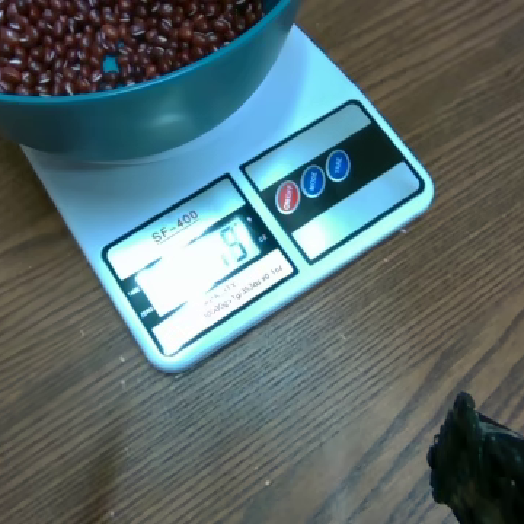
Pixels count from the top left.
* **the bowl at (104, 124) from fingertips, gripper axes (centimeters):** 3.6 to the left, then 4.6 up, then 8.3 forward
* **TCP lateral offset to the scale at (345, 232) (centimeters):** 5.6 to the right
